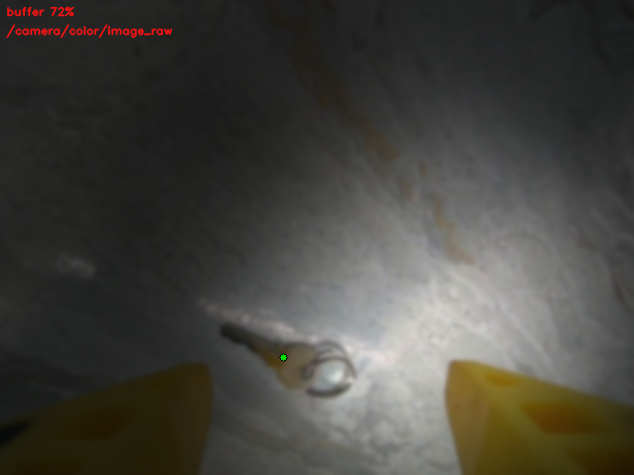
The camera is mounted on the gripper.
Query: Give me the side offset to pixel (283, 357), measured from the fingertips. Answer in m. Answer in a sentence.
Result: That's 0.016 m to the left.
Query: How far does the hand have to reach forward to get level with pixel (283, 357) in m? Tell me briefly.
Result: Estimated 0.041 m.
